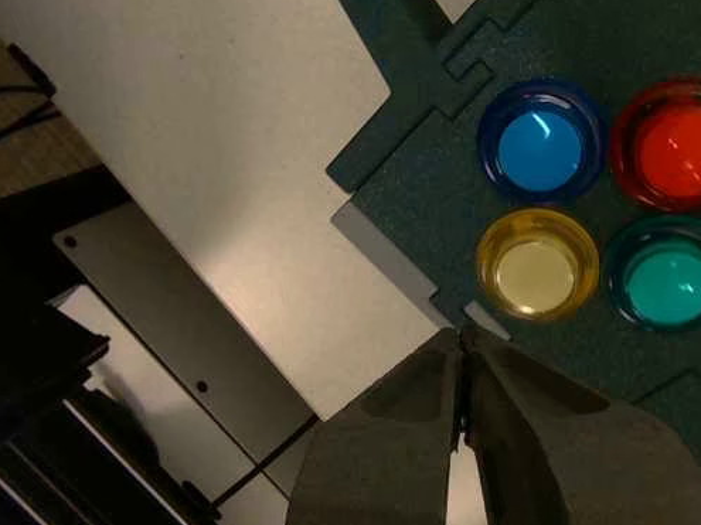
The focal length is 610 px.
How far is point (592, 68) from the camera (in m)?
0.15
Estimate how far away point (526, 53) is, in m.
0.15
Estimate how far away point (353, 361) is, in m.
0.30
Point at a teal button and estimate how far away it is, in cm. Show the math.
Pixel: (669, 282)
Edge pixels: (651, 248), (688, 321)
Apparent span = √((688 − 651)² + (321 − 248)²) = 82 px
Actual span ≈ 2.2 cm
Depth = focal length × actual span ÷ apparent span = 610 × 2.2 ÷ 82 = 16.4 cm
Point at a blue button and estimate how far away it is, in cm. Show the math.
Pixel: (540, 154)
Edge pixels: (499, 151), (582, 151)
Apparent span = 582 − 499 = 83 px
Actual span ≈ 2.0 cm
Depth = focal length × actual span ÷ apparent span = 610 × 2.0 ÷ 83 = 14.7 cm
